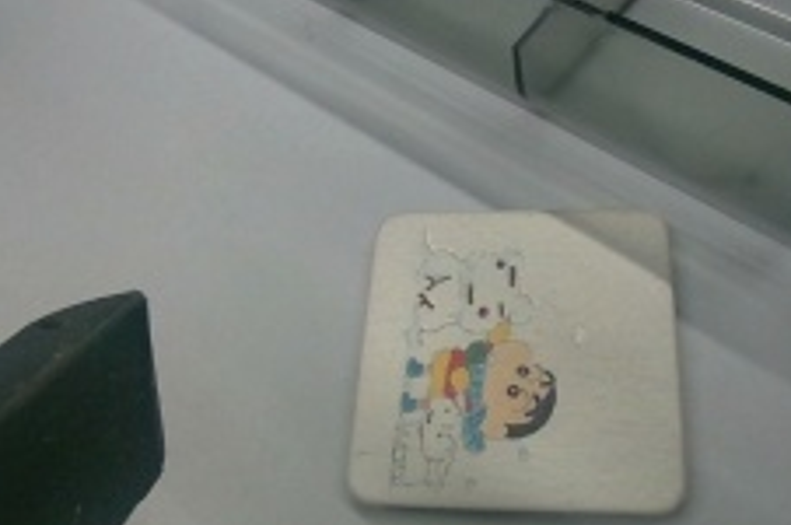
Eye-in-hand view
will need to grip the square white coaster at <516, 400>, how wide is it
about 0.057 meters
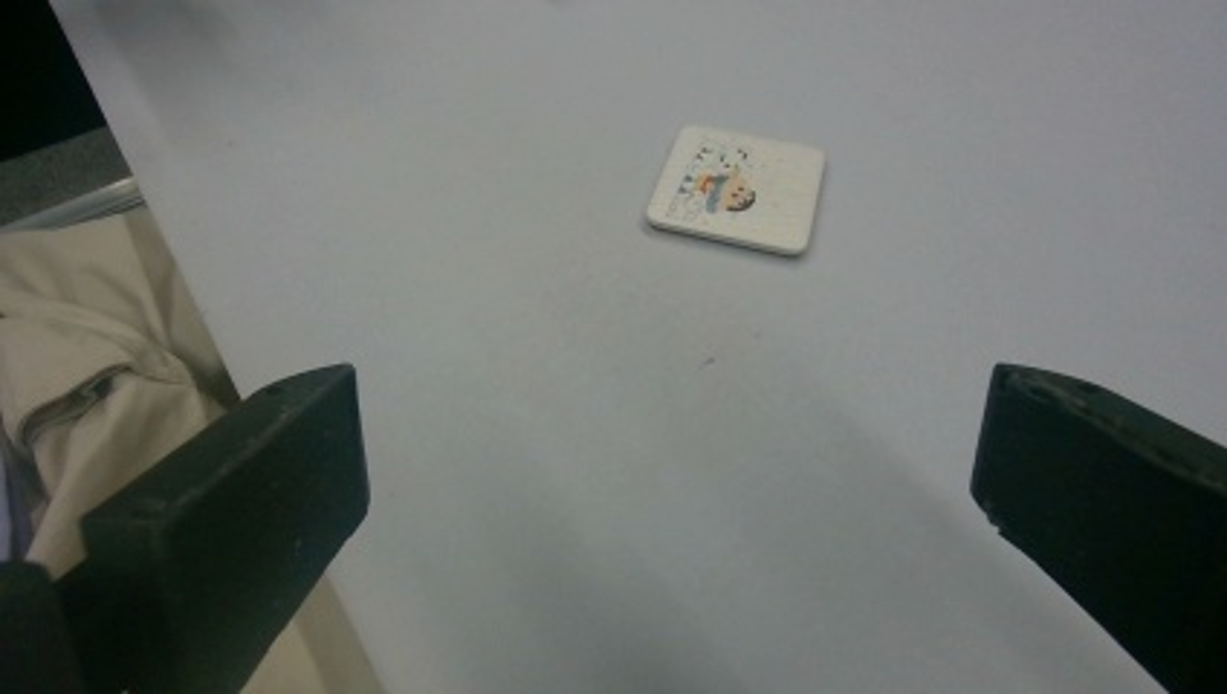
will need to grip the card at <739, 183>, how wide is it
about 0.056 meters
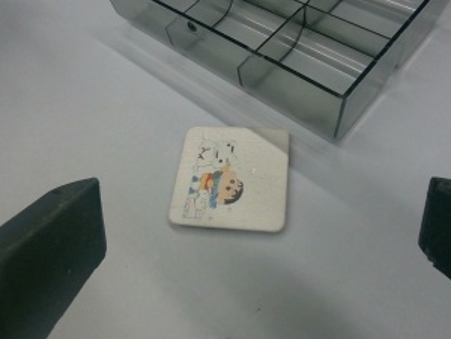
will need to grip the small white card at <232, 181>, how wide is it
about 0.057 meters
